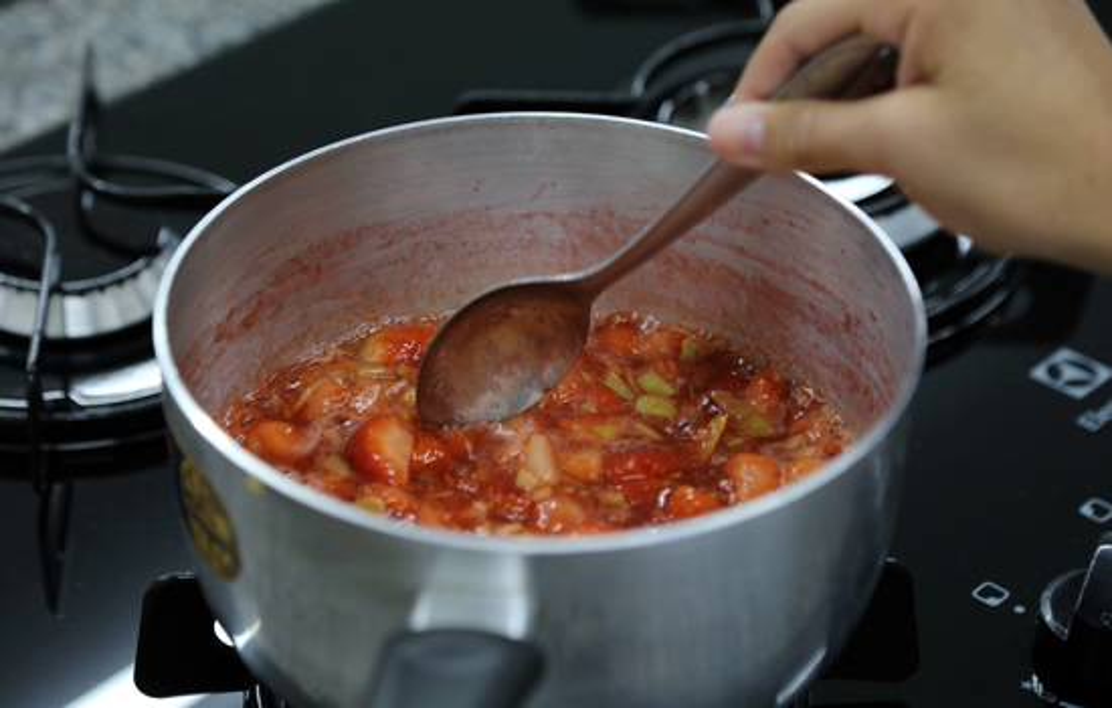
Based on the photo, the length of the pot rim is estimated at 17.0 cm.
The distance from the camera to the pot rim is 41.7 cm.
